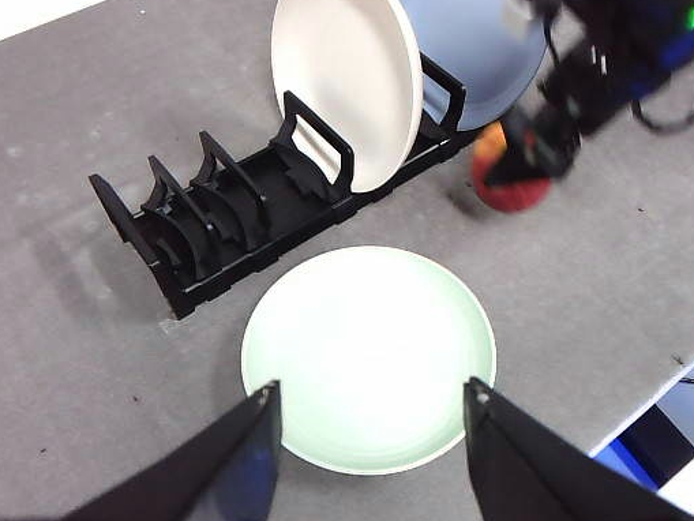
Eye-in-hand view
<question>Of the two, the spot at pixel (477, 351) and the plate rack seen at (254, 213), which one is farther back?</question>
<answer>The plate rack seen at (254, 213)</answer>
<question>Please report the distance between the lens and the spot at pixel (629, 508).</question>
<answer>~7.8 centimetres</answer>
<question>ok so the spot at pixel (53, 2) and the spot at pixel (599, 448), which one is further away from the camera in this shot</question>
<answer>The spot at pixel (53, 2)</answer>
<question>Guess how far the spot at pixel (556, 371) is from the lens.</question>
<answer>~49.7 centimetres</answer>
